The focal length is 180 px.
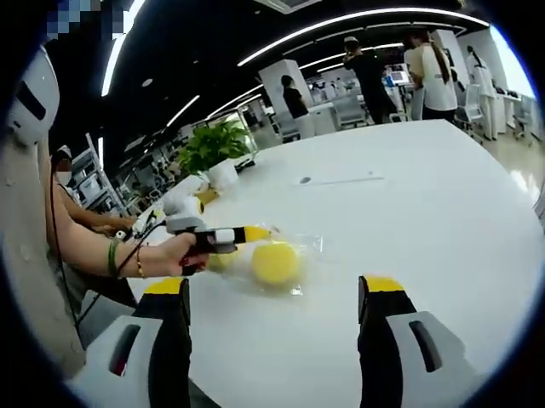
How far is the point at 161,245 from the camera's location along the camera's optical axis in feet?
0.854

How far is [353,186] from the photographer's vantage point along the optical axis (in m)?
0.443

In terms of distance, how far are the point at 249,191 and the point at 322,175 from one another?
290 millimetres

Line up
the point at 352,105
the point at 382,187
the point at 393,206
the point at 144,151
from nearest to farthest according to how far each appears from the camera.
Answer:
the point at 393,206, the point at 382,187, the point at 352,105, the point at 144,151

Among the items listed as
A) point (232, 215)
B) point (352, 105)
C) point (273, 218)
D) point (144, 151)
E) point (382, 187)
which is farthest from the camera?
point (144, 151)

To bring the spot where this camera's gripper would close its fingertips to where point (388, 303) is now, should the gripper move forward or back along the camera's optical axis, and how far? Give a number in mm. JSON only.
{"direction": "back", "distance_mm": 69}

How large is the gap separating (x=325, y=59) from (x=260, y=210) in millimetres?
6741

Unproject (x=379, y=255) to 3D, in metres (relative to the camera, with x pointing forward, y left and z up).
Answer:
(0.247, -0.171, -0.089)

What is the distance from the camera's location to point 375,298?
0.069 m

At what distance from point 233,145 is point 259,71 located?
593.2 cm

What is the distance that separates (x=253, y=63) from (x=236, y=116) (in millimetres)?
1855

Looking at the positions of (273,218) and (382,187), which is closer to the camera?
(382,187)

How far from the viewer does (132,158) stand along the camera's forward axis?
443.5 centimetres

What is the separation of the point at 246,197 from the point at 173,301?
0.601 metres

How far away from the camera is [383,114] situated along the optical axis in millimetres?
2102

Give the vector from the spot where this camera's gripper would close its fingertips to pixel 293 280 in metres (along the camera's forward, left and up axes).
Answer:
(0.154, -0.021, -0.079)

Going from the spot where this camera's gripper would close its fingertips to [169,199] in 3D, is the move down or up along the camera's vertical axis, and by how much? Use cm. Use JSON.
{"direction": "up", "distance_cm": 5.8}

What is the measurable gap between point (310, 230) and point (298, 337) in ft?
0.742

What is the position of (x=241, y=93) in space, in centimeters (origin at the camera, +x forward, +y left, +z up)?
(522.9, 110.1, 362.2)

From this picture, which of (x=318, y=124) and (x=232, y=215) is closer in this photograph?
(x=232, y=215)

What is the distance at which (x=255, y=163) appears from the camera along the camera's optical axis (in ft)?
3.446

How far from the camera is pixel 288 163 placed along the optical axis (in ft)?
2.657

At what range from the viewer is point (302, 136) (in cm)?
310.1

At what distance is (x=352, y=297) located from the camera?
21.1 centimetres

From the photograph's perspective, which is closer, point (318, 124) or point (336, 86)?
point (318, 124)

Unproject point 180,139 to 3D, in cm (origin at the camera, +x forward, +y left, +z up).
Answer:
(538.2, 326.2, 213.0)

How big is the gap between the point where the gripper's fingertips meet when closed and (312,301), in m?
0.150
